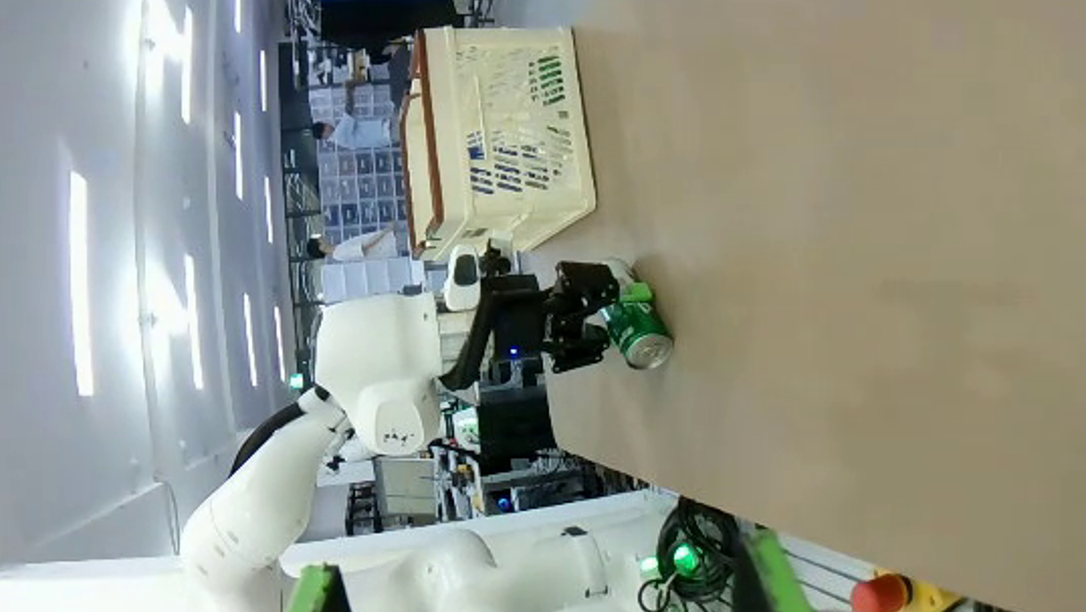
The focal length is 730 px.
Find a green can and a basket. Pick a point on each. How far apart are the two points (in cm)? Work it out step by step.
Green can: pixel (634, 328), depth ~ 73.7 cm
Basket: pixel (491, 118), depth ~ 88.0 cm
Difference in the image plane ~ 30.2 cm
Depth difference = 88.0 - 73.7 = 14.3 cm
Distance = sqrt(difference in the image plane**2 + depth difference**2) = sqrt(30.2**2 + 14.3**2) = 33.4 cm
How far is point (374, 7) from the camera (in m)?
3.685
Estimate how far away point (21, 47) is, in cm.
229.9
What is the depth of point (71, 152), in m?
2.792
